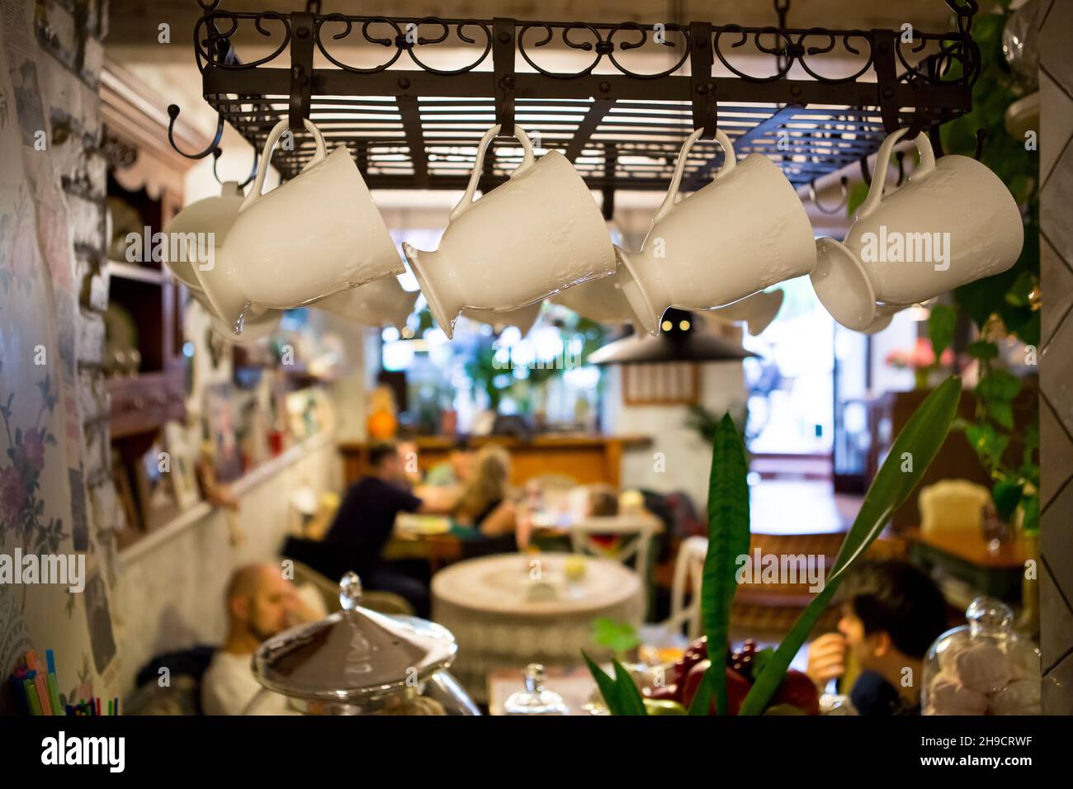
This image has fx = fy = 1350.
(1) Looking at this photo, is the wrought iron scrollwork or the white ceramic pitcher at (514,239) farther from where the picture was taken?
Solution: The wrought iron scrollwork.
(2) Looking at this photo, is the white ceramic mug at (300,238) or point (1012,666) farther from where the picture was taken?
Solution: Point (1012,666).
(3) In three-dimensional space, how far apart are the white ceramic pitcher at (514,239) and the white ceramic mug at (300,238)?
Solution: 143 mm.
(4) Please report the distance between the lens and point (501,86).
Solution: 925 mm.
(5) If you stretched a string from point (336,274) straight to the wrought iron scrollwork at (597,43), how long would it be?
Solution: 294 mm.
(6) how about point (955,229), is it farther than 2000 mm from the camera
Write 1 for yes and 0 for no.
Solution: 0
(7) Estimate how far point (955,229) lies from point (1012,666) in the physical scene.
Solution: 429 mm.
